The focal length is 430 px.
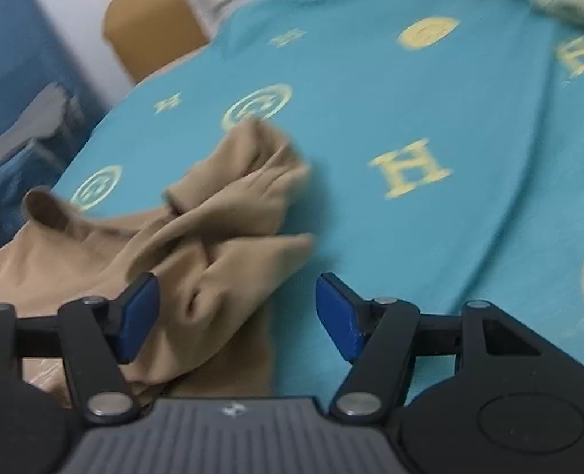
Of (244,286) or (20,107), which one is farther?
(20,107)

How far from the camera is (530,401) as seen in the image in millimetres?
59

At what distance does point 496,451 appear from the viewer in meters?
0.05

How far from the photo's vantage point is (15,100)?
0.99 meters

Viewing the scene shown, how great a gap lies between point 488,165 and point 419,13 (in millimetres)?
298

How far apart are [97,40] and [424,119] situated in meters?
0.97

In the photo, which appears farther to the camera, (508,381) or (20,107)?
(20,107)

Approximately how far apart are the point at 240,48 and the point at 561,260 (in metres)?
0.52

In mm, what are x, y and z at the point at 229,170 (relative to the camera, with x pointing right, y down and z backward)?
(-35, -38, -239)

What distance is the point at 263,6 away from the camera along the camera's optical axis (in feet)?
1.89

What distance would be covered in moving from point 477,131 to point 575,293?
0.429 feet

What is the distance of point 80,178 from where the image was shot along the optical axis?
0.51m

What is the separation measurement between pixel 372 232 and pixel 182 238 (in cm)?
10.3

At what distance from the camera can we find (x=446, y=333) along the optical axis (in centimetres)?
9.1

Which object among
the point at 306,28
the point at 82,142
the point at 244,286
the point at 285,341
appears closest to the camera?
the point at 244,286

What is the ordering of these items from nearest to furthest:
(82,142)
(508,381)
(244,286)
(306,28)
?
(508,381), (244,286), (306,28), (82,142)

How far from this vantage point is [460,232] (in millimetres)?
207

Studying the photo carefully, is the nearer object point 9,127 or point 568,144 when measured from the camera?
point 568,144

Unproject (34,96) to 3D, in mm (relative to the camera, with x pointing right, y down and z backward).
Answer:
(-712, -379, -983)

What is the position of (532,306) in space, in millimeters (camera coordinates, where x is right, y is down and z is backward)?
(111, 35, -173)

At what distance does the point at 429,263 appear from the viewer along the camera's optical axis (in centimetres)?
20.2

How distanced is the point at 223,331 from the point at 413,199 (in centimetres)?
13.7

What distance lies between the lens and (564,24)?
289 millimetres
